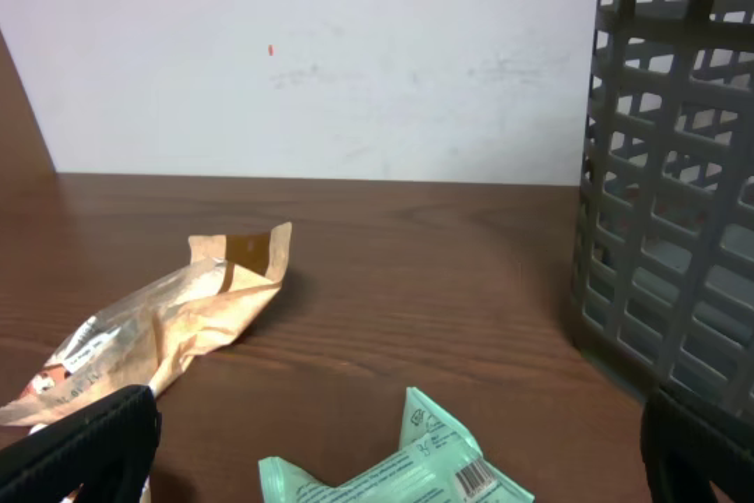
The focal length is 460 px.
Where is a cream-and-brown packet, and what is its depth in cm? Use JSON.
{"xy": [134, 347], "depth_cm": 29.5}
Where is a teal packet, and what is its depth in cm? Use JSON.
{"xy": [439, 472], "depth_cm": 21.5}
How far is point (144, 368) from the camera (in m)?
0.30
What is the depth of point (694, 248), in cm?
22.8
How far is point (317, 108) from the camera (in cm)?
58.2
